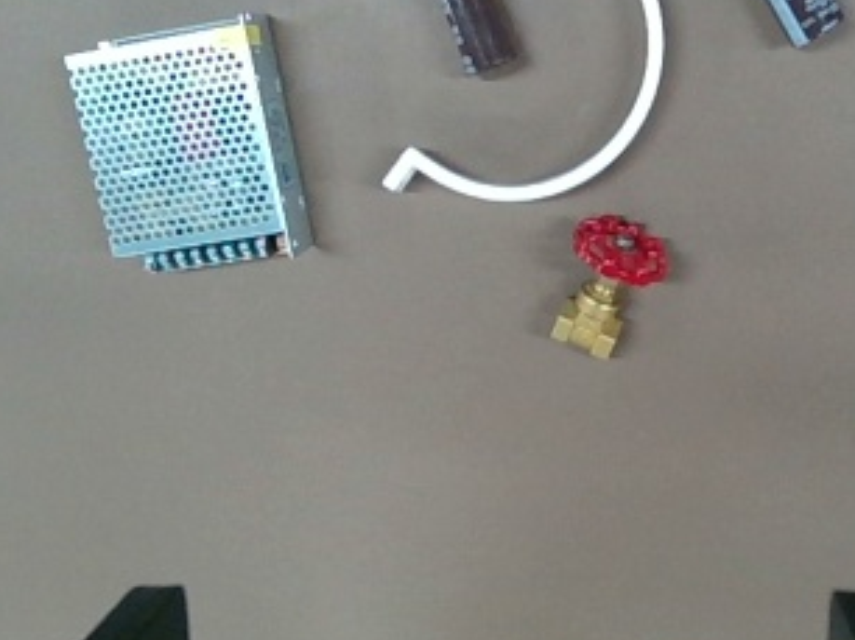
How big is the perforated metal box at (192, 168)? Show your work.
Actual size ≈ 12.3 cm
Endpoints: (165, 33), (211, 263)
Size in pixels = √((211 - 165)² + (263 - 33)²) = 235 px
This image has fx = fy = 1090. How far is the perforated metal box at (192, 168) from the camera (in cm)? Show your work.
Distance from the camera = focal length · actual size / size in pixels = 1090 · 12.3 / 235 = 57.1 cm
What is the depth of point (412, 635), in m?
0.648
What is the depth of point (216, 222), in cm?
56.9
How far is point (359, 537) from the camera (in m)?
0.638
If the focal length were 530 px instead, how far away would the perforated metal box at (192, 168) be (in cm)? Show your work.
Distance from the camera = focal length · actual size / size in pixels = 530 · 12.3 / 235 = 27.7 cm
